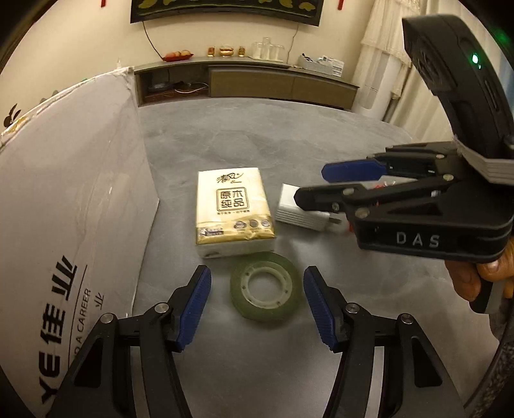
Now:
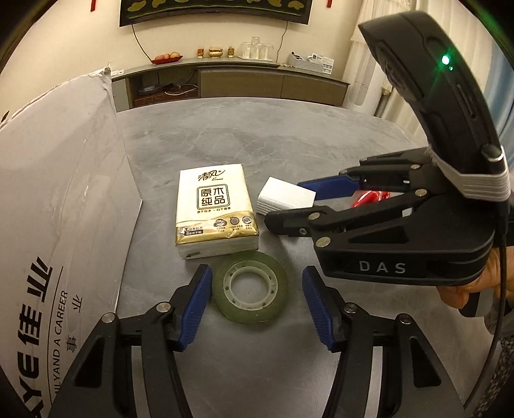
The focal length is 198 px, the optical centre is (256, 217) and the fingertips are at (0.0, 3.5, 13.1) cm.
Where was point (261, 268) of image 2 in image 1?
[276, 268]
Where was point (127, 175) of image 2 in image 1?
[146, 175]
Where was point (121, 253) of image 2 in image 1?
[139, 252]
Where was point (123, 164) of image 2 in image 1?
[144, 164]
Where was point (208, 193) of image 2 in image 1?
[228, 196]
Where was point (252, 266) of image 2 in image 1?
[268, 267]
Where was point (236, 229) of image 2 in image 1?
[255, 231]
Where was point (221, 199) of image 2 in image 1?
[240, 202]
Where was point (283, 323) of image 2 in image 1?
[296, 321]
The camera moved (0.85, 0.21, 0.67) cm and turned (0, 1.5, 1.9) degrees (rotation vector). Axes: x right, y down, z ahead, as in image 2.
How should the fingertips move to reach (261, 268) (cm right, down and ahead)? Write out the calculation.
Same point in image 1: (276, 268)
Lens distortion: too large to triangulate
Depth: about 12.9 cm
Right of the camera = (x - centre x) * depth / focal length = (261 - 256) * 12.9 / 198 = 0.3 cm
Down from the camera = (y - centre y) * depth / focal length = (268 - 217) * 12.9 / 198 = 3.3 cm
From the fingertips = (right, down, depth) - fingertips = (0.3, 3.3, 12.9) - (0.0, 3.5, 13.1) = (0.3, -0.2, -0.2) cm
Between the fingers? yes
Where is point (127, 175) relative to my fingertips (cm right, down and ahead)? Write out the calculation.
Same point in image 1: (146, 175)
Lens distortion: too large to triangulate
Depth: about 11.9 cm
Right of the camera: about -9.4 cm
Down from the camera: about -3.1 cm
From the fingertips = (right, down, depth) - fingertips = (-9.4, -3.1, 11.9) - (0.0, 3.5, 13.1) = (-9.4, -6.6, -1.2) cm
Between the fingers? no
